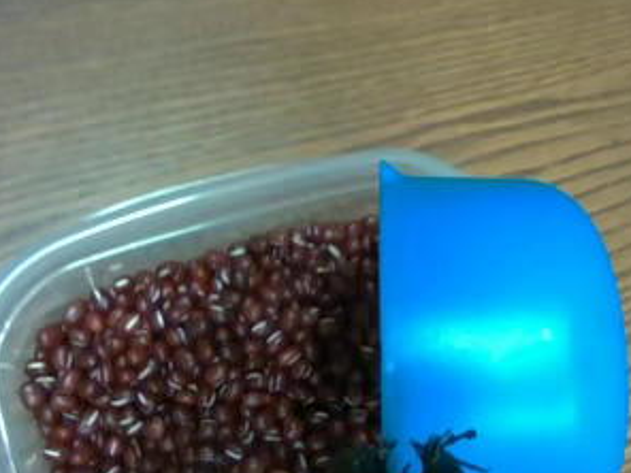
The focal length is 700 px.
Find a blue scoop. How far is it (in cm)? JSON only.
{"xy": [502, 312], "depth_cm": 11.5}
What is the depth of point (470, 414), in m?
0.11
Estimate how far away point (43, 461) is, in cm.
17.3
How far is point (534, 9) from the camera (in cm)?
33.6
